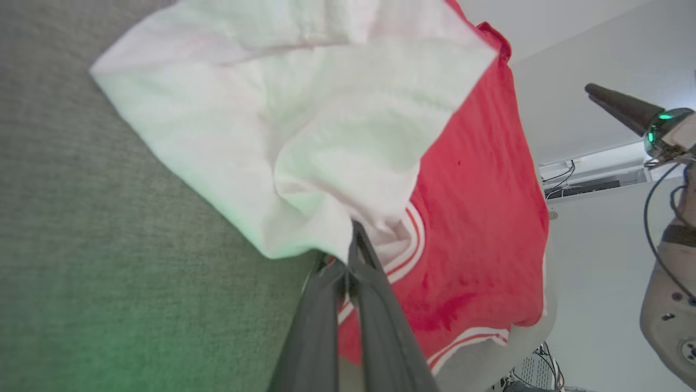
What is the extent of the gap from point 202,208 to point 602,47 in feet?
3.34

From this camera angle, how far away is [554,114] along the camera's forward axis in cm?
98.8

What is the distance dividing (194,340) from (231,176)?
60 mm

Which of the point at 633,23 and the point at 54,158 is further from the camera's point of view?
the point at 633,23

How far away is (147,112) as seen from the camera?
0.09 metres

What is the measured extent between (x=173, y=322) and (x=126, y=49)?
0.09 metres

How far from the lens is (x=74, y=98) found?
0.254ft

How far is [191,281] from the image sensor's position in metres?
0.09

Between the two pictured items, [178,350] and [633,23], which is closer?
[178,350]

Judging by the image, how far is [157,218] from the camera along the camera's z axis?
8.9 centimetres

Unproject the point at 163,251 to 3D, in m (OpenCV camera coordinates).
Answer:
(-0.062, 0.021, 0.089)

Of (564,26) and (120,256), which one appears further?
(564,26)

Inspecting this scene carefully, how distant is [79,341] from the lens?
74mm

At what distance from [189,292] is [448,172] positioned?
17.3 centimetres

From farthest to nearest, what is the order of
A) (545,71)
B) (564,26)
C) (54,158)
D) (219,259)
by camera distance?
(545,71), (564,26), (219,259), (54,158)

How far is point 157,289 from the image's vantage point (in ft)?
0.29

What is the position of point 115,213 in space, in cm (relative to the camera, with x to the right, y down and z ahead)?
(-7.2, 0.7, 8.2)

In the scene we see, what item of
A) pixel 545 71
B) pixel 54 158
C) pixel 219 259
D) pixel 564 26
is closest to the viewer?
pixel 54 158

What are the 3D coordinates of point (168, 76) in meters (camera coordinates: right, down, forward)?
(-0.060, -0.038, 0.088)

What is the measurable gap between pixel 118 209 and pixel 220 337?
58mm

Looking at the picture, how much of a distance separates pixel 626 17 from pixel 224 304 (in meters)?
0.97

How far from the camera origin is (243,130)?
0.10 m

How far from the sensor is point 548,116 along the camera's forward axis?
990 millimetres
